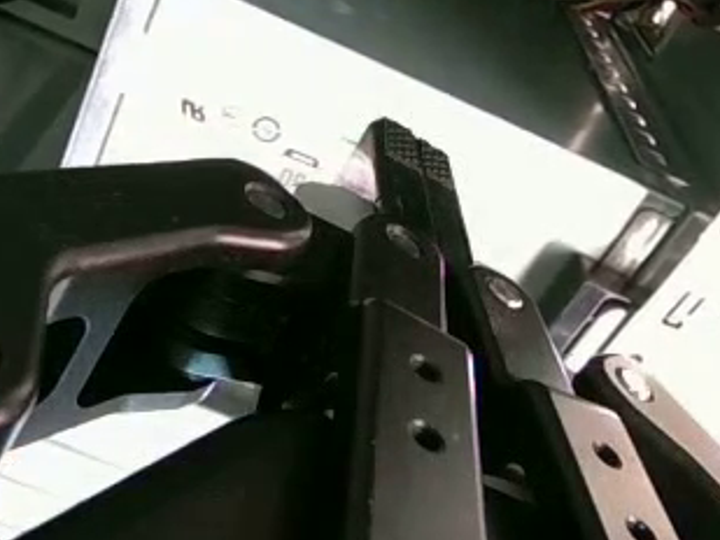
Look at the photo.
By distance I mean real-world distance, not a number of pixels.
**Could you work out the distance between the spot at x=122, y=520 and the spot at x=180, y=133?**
0.153 meters

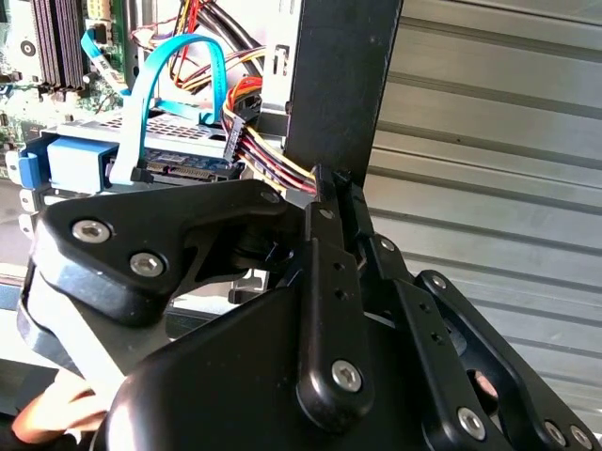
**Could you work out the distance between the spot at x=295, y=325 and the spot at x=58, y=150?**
0.172 meters

